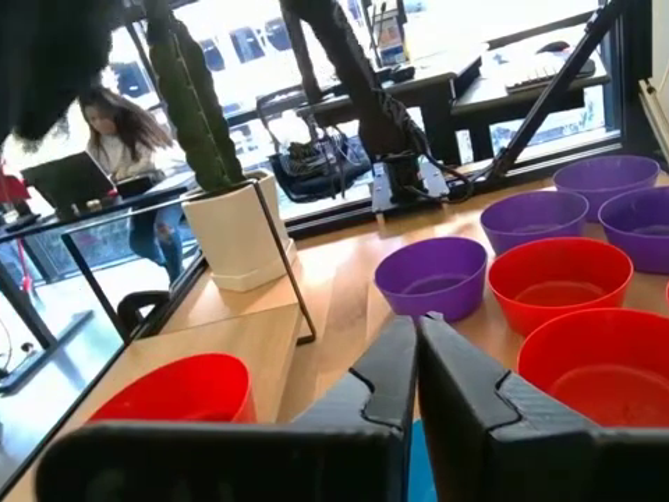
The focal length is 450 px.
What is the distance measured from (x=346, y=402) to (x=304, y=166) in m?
2.907

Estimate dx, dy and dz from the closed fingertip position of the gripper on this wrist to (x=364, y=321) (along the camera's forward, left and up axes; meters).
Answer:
(0.384, -0.014, -0.057)

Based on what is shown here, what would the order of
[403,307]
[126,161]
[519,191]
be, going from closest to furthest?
[403,307]
[519,191]
[126,161]

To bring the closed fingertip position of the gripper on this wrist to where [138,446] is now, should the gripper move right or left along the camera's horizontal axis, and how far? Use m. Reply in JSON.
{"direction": "left", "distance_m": 0.035}

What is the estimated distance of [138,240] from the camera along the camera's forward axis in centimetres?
290.1

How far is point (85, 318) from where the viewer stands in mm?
2959

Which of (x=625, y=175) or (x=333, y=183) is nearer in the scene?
(x=625, y=175)

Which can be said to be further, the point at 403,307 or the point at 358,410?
the point at 403,307

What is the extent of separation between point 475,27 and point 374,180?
2.397 meters

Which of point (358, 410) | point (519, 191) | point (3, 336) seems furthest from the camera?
point (3, 336)

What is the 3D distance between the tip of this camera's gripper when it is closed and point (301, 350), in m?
0.385

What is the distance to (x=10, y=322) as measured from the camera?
2904 millimetres

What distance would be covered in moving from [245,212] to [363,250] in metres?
0.174

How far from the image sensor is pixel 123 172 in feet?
7.808

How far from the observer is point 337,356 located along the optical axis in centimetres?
44.8

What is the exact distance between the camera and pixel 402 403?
6.3 centimetres

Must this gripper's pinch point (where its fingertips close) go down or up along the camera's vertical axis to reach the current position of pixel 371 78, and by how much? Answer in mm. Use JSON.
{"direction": "up", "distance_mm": 251}

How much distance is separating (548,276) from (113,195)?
2.146 m

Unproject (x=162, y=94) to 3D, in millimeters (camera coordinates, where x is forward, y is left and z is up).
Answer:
(574, 210, 193)

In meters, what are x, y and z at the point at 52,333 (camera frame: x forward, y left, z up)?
(2.732, 1.620, -0.480)

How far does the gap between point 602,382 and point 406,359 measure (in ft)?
0.991

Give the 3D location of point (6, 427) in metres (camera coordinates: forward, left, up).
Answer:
(2.080, 1.427, -0.772)

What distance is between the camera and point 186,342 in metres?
0.472

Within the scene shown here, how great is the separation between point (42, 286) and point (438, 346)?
14.139 feet

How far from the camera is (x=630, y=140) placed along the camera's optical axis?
2.115 ft

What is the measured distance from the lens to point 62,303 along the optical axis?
333.2 centimetres

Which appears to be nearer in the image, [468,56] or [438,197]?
[438,197]
